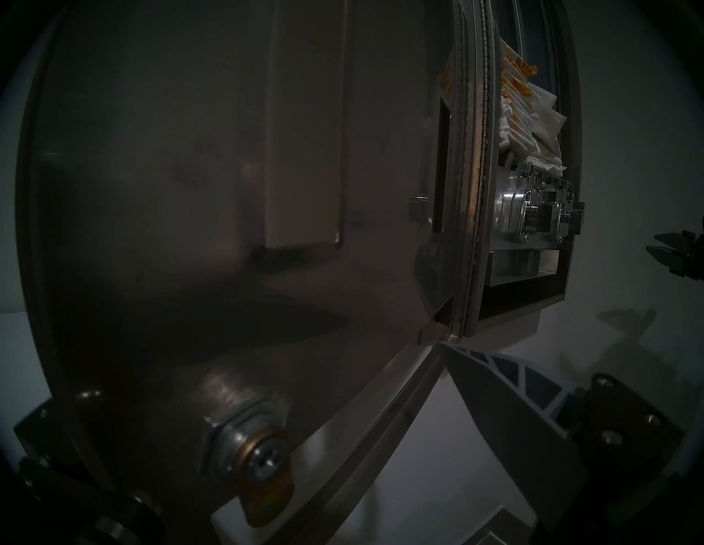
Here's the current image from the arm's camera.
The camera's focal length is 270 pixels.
Determine whether the spot at x=466, y=484 or the spot at x=549, y=120 is closer to the camera. Answer in a sentence.
Pretty sure it's the spot at x=549, y=120.
Determine whether the spot at x=512, y=304 or the spot at x=597, y=270 is closer to the camera. Answer in a sentence.
Pretty sure it's the spot at x=512, y=304.
Determine whether the spot at x=479, y=253 or the spot at x=475, y=428 is closer to the camera. Answer in a sentence.
Pretty sure it's the spot at x=479, y=253.
Can you measure the spot at x=549, y=120 to the spot at x=512, y=304? Answer in a sentence.
That's roughly 24.5 centimeters.
Let me know the depth of the spot at x=443, y=530. Tell me briefly.
Approximately 54.6 centimeters.
How distant is the spot at x=466, y=484 from the spot at x=475, y=428? Answer in a sentence.
It comes to 19.1 centimeters.
